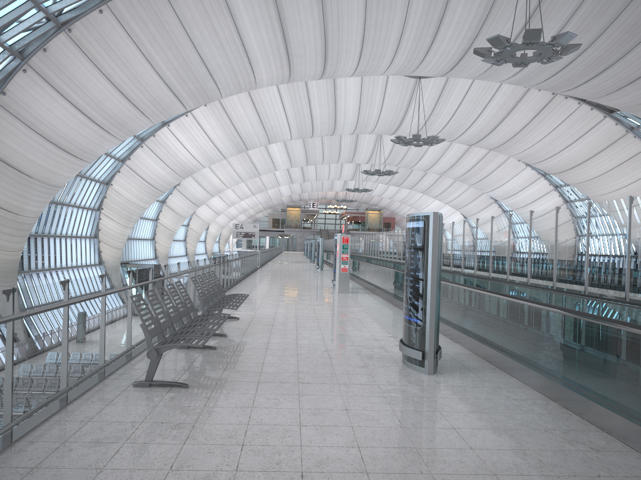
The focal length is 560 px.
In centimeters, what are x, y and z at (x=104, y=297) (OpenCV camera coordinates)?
(-228, 60, 586)

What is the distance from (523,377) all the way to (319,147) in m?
58.0

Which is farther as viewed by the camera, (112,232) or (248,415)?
(112,232)

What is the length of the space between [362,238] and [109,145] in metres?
15.5

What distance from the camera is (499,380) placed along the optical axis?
621 centimetres

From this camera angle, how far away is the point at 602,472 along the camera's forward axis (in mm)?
3700

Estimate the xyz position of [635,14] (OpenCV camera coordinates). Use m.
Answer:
(14.64, -10.51, 25.78)

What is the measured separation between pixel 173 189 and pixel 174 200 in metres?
1.94

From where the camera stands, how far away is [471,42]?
2854cm

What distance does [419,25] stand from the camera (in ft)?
89.2

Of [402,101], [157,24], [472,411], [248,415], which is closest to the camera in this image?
[248,415]

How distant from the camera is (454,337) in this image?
881cm

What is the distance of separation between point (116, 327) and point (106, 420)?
7.14 ft

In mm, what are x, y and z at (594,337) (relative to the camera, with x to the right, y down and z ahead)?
(2441, 866, 4936)

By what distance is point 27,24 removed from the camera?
21803mm

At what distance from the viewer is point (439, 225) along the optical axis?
6446 millimetres

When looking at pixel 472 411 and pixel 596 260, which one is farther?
pixel 596 260

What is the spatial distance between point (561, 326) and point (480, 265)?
23.2 feet

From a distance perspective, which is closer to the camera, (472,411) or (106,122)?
(472,411)

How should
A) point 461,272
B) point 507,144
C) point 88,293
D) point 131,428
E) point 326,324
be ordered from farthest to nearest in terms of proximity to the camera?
point 507,144 → point 461,272 → point 326,324 → point 88,293 → point 131,428

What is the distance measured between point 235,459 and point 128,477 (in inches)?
27.1

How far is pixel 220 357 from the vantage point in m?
6.93

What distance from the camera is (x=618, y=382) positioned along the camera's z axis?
4.56 meters
